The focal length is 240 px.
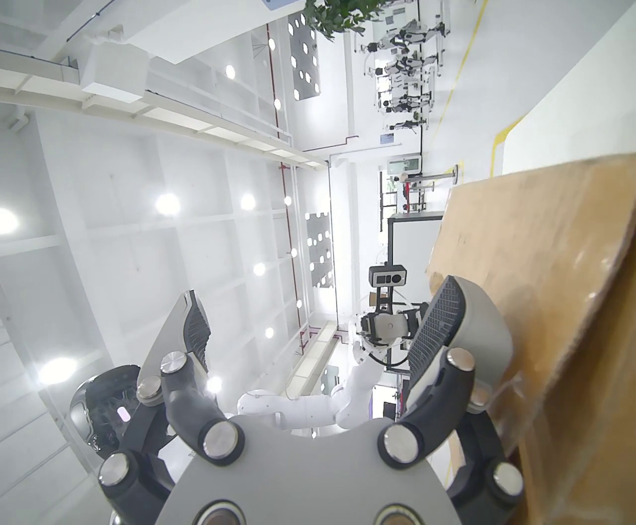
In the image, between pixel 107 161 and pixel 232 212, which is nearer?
pixel 107 161

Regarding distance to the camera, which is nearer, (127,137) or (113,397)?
(113,397)

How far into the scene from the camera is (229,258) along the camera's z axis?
5.267 metres

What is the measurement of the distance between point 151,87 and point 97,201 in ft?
6.602

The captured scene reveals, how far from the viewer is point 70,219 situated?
308.0 cm

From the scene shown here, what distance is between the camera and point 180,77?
4.048m

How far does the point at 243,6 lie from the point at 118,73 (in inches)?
71.98

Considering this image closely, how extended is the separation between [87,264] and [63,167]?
4.433 feet

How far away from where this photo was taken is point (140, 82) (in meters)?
3.080

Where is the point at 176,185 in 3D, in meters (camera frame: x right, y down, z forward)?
(-2.524, -1.439, 4.308)

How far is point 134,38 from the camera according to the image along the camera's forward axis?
2678mm

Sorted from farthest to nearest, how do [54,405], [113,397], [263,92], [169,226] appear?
[263,92]
[169,226]
[54,405]
[113,397]

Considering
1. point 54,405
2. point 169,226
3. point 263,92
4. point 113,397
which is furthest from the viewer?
point 263,92

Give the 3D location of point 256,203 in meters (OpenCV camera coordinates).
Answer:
(-1.449, -1.487, 5.907)

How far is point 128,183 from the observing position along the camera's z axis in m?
3.702

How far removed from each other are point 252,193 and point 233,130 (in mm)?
1528

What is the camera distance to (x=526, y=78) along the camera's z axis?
4.805 feet

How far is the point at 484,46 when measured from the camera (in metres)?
2.098

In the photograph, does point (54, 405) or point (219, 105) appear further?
point (219, 105)

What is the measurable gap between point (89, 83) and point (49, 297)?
107.31 inches

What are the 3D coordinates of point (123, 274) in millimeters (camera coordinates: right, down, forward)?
(-2929, 137, 3644)

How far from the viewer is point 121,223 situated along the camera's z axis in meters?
3.632

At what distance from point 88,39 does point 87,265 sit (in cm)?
291.4
